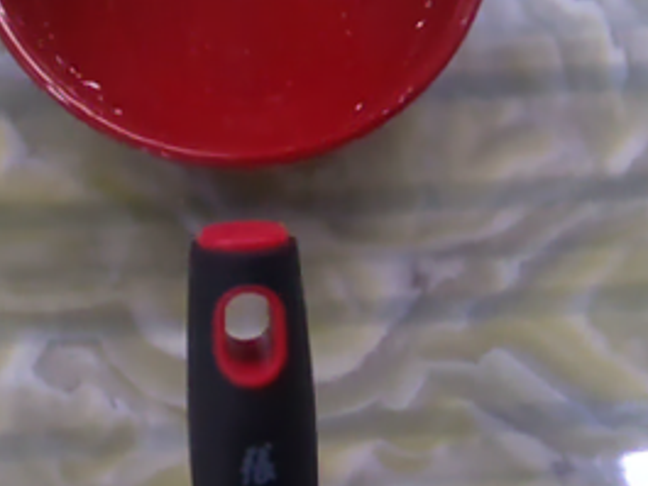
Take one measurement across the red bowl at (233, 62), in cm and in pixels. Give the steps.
Real size ≈ 12.7 cm
Opposite edges: (23, 64), (446, 64)
Size in the image = 446 - 23 = 423 px
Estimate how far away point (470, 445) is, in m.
0.379
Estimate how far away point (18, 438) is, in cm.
37.2
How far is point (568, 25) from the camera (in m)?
0.397
